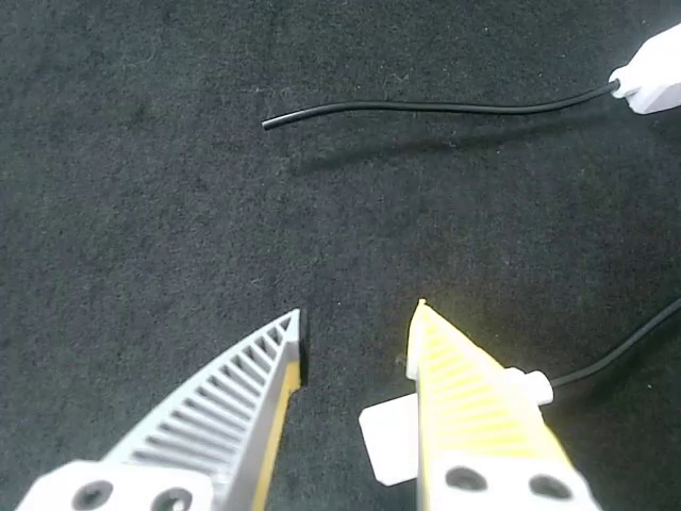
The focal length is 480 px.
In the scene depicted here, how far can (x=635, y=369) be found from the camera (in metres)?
0.156

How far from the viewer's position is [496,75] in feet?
0.634

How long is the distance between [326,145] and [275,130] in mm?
22

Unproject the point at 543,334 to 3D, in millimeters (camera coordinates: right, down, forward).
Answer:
(71, 28, 162)

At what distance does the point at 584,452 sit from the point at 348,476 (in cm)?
7.3

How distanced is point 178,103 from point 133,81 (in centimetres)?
2.4

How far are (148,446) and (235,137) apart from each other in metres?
0.138

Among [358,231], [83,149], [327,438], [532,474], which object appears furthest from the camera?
[83,149]

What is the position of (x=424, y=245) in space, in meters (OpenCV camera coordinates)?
(0.034, -0.002, 0.175)

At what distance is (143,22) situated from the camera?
0.716ft

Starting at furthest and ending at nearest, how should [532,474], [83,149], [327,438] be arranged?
1. [83,149]
2. [327,438]
3. [532,474]

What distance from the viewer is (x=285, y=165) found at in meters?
0.190

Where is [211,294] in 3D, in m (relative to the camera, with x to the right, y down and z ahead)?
(-0.043, 0.016, 0.176)

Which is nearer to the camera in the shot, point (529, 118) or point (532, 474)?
point (532, 474)

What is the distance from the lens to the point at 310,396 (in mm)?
162

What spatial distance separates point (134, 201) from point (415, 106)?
4.60 inches

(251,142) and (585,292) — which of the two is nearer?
(585,292)

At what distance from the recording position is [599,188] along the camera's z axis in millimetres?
175

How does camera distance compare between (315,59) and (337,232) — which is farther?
(315,59)

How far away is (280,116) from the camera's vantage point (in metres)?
0.191

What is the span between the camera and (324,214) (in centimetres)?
18.2

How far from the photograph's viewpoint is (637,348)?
15.8 centimetres

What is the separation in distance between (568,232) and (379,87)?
0.091m
